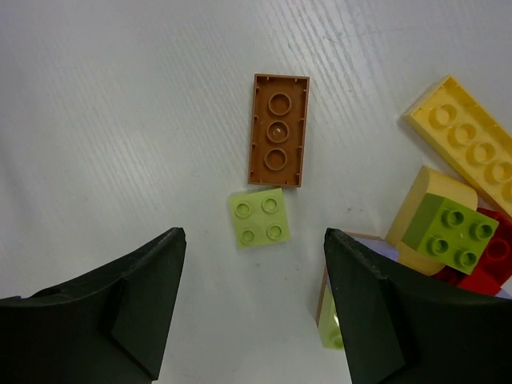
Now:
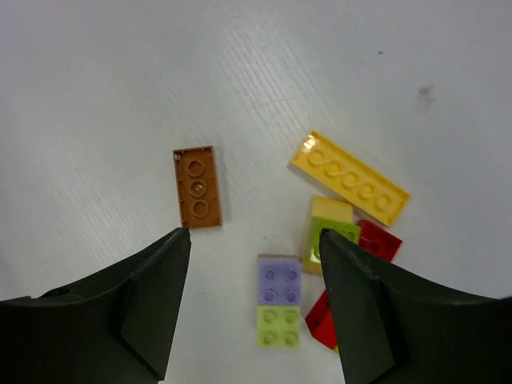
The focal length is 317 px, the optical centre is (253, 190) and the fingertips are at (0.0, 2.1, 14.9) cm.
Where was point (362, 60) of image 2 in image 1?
out of view
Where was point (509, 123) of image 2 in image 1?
out of view
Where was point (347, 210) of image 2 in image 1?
[471, 193]
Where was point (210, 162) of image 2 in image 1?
[301, 100]
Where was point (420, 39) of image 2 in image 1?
out of view
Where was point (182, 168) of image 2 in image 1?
[262, 101]
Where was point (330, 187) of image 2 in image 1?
[455, 159]
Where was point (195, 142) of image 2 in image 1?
[286, 67]
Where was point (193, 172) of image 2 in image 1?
[275, 110]
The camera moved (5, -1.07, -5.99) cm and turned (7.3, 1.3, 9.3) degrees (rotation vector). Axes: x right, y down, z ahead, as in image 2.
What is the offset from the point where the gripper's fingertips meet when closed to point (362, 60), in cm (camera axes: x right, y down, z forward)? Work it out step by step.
Same point in image 1: out of view, so can't triangulate
Depth by eye: about 25.5 cm
Right of the camera: about 8.9 cm
Down from the camera: about -10.6 cm
Offset = (right, down, depth) - fingertips = (8.9, -10.6, 25.5) - (0.0, 2.1, 14.9) = (8.9, -12.7, 10.6) cm
Between the fingers? no
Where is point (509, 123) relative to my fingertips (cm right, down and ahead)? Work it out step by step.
Same point in image 1: out of view, so can't triangulate
Depth by eye: about 25.7 cm
Right of the camera: about 21.1 cm
Down from the camera: about -5.5 cm
Offset = (right, down, depth) - fingertips = (21.1, -5.5, 25.7) - (0.0, 2.1, 14.9) = (21.1, -7.6, 10.8) cm
Between the fingers? no
